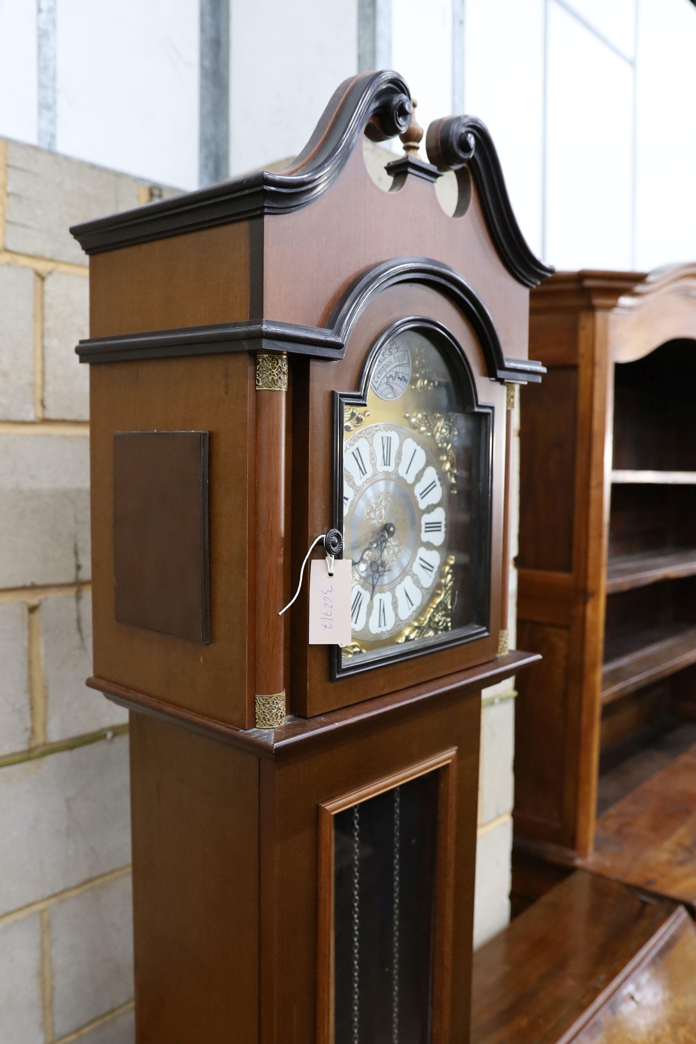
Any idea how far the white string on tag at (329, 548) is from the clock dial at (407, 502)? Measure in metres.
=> about 0.16 meters
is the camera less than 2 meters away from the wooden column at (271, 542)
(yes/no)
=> yes
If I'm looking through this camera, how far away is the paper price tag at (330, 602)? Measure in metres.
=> about 1.30 meters
